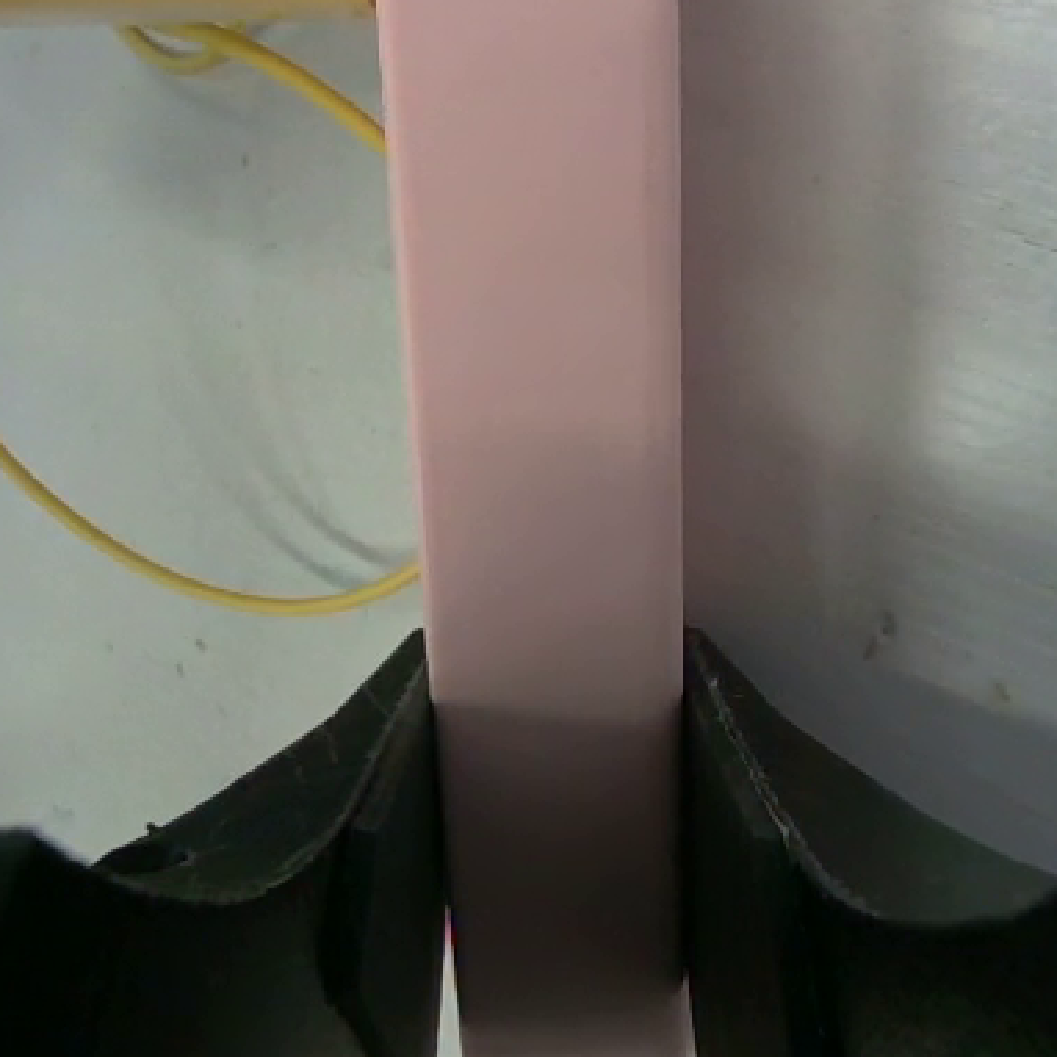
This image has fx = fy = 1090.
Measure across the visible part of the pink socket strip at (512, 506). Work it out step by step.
Actual size ≈ 2.5 cm
Opposite edges: (421, 507), (678, 505)
Apparent size = √((678 − 421)² + (507 − 505)²) = 257 px
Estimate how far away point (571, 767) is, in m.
0.113
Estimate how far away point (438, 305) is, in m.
0.099
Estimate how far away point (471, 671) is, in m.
0.109
